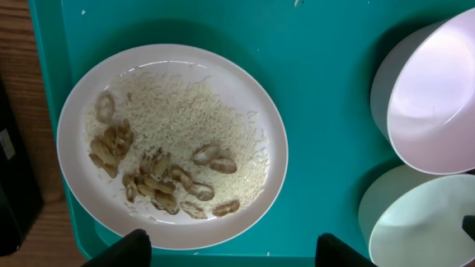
Query: Before grasping the teal tray at pixel (311, 48), what lateral and vertical alignment move is needed?
[a] right by 2.4 in, down by 2.0 in
[b] left by 2.4 in, up by 2.0 in
[c] right by 2.4 in, up by 2.0 in
[d] left by 2.4 in, down by 2.0 in
Result: c
Query: Please say if the top bowl at pixel (434, 91) is on the left or right of the tool.
[a] left
[b] right
Result: b
Query: How deep is the teal tray at pixel (311, 48) relative to the fingertips, in the gripper's pointing direction?
[a] 6.0 in
[b] 3.7 in
Result: a
Query: From the tips of the fingers, how far forward along the approach axis is the top bowl at pixel (434, 91)?
[a] 10.5 in
[b] 3.5 in
[c] 2.0 in
[d] 6.1 in
Result: d
Query: how far is the white plate at pixel (176, 231) in front of gripper along the direction its pointing
[a] 5.1 in
[b] 24.6 in
[c] 14.6 in
[d] 8.6 in
Result: a
Query: How far to the side of the end effector does the white plate at pixel (176, 231) lie?
[a] left by 2.2 in
[b] right by 2.2 in
Result: a
